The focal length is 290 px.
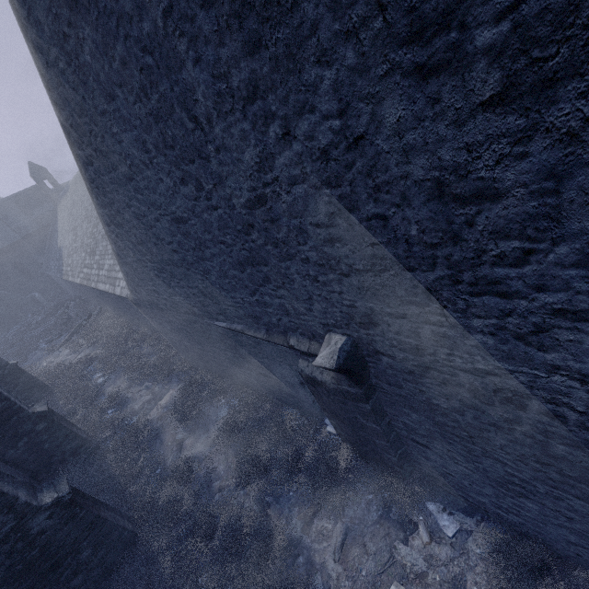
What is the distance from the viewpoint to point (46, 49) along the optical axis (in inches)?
133

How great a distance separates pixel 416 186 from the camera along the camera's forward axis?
1.77m

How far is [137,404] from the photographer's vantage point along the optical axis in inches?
396

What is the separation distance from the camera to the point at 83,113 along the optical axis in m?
3.82

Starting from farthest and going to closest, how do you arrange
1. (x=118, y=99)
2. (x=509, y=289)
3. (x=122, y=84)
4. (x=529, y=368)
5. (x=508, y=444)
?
(x=118, y=99)
(x=122, y=84)
(x=508, y=444)
(x=529, y=368)
(x=509, y=289)

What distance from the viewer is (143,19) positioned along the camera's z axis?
2.33m

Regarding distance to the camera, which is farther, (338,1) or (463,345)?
(463,345)

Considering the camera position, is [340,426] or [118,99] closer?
[118,99]

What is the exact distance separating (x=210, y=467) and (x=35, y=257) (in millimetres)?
41561

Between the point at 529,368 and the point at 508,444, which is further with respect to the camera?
the point at 508,444

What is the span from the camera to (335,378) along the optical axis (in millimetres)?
3826

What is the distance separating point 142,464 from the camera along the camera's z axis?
291 inches

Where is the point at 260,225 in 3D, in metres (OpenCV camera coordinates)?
(-0.36, -0.74, 3.13)

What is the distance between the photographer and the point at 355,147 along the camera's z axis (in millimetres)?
1859

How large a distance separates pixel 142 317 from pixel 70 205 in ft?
68.5

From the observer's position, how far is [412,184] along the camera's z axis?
177 centimetres

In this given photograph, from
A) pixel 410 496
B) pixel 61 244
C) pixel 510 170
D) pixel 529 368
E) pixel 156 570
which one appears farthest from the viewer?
pixel 61 244

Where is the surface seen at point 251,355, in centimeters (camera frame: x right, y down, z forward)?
(-91, 130, 627)

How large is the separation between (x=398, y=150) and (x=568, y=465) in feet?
9.67

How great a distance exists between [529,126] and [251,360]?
5950 mm

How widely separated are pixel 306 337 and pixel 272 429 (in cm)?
328

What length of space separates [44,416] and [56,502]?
4.28 m

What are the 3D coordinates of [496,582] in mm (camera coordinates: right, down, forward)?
(2500, 3559, 3645)
